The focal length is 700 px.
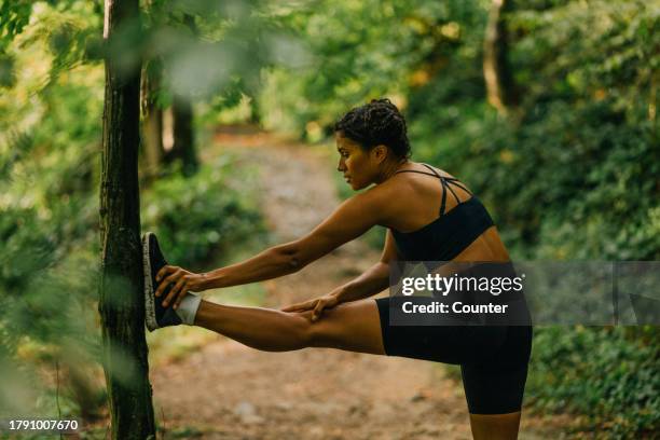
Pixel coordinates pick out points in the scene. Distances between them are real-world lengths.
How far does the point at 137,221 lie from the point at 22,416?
1583 mm

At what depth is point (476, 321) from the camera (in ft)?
9.97

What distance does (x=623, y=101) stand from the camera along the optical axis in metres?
7.48

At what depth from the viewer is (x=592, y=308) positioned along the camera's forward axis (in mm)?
6047

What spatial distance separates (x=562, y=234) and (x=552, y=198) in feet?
2.87

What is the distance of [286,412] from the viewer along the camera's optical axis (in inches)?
233

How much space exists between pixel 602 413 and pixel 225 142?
19695mm

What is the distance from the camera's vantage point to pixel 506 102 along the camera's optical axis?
10797 mm

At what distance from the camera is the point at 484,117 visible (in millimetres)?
11805

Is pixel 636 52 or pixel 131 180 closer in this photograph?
pixel 131 180

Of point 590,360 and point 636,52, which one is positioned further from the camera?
point 636,52

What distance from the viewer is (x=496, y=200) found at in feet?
30.7

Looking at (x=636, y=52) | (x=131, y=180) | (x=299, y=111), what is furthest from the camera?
(x=299, y=111)

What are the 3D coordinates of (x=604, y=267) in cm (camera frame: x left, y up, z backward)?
(-248, -43, -629)

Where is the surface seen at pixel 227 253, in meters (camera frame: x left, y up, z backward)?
(1.57, -0.52, -10.64)

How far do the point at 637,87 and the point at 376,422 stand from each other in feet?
14.8

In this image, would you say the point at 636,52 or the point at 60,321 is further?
the point at 636,52

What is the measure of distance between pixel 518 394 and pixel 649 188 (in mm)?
4125

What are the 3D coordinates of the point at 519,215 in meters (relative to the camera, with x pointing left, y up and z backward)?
(-2.38, 0.06, -8.76)

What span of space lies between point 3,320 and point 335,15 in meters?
12.0

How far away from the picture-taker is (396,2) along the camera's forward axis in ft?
39.5

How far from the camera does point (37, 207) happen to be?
9.40 ft

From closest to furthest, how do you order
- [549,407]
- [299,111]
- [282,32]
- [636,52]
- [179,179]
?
[282,32] → [549,407] → [636,52] → [179,179] → [299,111]
